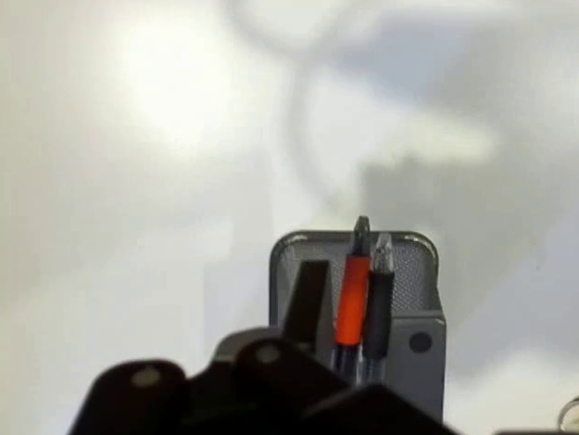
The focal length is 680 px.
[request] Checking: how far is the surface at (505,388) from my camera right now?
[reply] about 0.415 meters
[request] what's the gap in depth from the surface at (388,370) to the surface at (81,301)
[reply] about 0.110 meters
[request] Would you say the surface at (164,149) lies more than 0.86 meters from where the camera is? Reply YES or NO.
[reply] NO
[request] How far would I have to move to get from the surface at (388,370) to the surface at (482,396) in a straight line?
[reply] about 0.150 meters
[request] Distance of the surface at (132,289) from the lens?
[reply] about 0.404 meters
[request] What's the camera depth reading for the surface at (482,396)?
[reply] about 0.417 meters
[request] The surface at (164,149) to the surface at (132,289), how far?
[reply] about 0.083 meters
